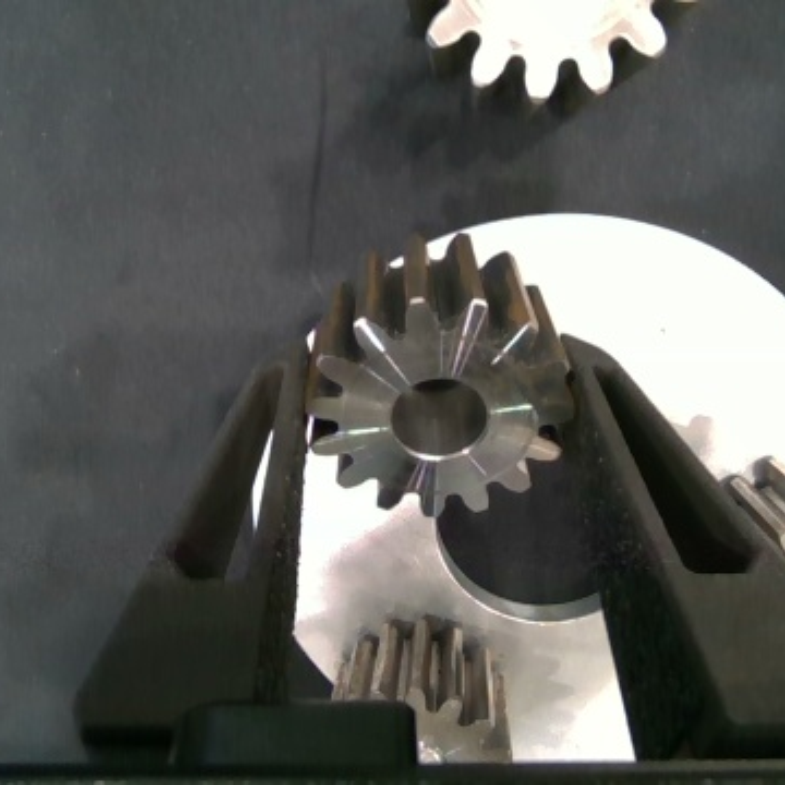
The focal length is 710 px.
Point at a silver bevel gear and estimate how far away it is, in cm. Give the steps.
Location: (411, 666)
Opposite edges: (362, 639), (508, 742)
Span in pixels = √((508 − 362)² + (742 − 639)²) = 179 px
True span ≈ 3.9 cm
Depth = focal length × true span / span in pixels = 710 × 3.9 / 179 = 15.5 cm
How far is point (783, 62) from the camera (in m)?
0.137
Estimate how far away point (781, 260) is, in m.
0.146
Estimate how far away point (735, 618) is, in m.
0.071
